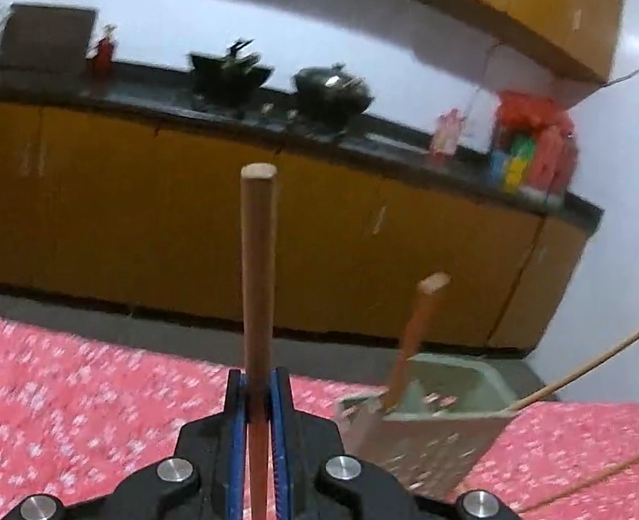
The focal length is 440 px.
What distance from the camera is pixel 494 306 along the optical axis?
1.870 metres

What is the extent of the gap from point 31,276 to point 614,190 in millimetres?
2472

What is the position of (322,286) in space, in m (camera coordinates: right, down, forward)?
(0.010, 0.094, 1.608)

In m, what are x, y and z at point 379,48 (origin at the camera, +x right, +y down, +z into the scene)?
(0.293, -0.946, 1.828)

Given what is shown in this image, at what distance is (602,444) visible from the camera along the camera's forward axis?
1.765ft

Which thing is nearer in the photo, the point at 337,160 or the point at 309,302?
the point at 337,160

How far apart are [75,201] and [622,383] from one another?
223.8cm

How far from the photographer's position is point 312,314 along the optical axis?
1654 millimetres

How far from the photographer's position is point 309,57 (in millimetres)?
1773

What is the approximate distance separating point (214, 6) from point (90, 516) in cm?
191.5

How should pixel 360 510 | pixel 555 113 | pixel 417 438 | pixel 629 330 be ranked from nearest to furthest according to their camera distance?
pixel 360 510, pixel 417 438, pixel 629 330, pixel 555 113

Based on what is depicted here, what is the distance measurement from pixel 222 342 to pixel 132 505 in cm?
154.1

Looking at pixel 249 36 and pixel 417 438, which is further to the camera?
pixel 249 36

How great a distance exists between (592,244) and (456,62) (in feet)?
3.538

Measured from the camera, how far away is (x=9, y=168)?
1135mm

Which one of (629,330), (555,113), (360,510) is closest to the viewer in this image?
(360,510)

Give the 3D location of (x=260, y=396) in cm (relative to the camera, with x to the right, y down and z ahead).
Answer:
(-1.4, 3.4, 10.5)

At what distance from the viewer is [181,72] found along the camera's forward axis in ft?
5.433

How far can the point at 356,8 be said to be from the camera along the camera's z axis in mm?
1731

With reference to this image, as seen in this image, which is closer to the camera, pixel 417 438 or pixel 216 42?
pixel 417 438

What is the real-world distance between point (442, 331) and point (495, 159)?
34.30 inches

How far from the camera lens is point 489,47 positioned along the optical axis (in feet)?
6.369

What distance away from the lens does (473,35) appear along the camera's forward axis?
1.899 meters
